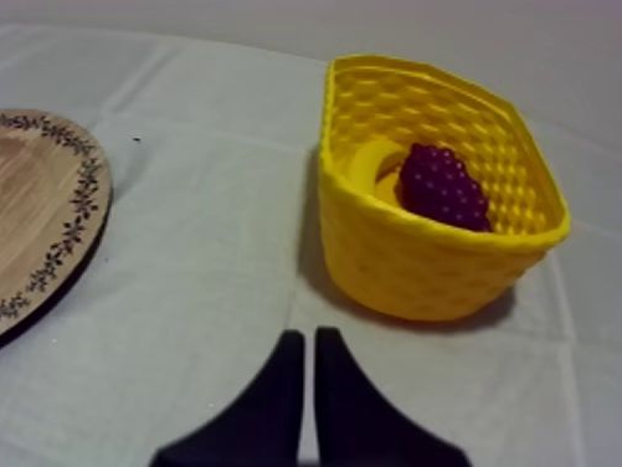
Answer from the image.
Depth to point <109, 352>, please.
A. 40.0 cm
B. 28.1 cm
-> B
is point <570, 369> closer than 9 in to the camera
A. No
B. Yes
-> A
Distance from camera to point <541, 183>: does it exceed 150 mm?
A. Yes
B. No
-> A
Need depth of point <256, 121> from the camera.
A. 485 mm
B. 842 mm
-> A
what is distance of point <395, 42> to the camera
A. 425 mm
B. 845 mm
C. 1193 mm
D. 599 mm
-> D
